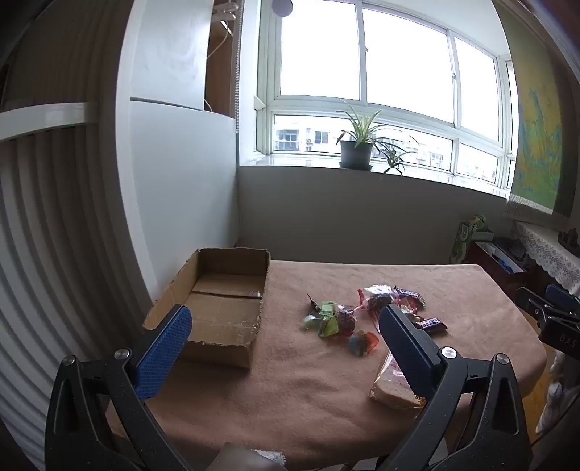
The empty cardboard box at [221, 301] has a depth from the camera of 16.0 inches.
Comparing the spot at [275, 306] and the spot at [128, 250], the smaller distance from the camera belongs to the spot at [128, 250].
The camera depth at the spot at [151, 406] is 7.6 inches.
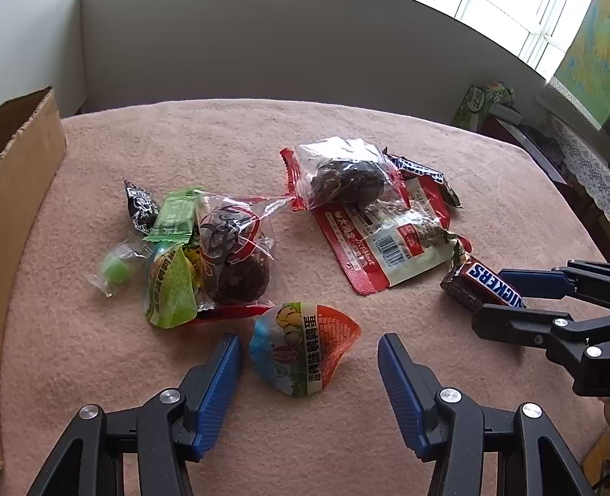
The glossy teardrop-shaped egg packet at [304, 346] has a depth from the camera of 4.4 inches.
Comparing the spot at [257, 60] and the spot at [470, 338], the smaller distance from the camera belongs to the spot at [470, 338].
The camera depth at the spot at [512, 339] is 4.3 inches.
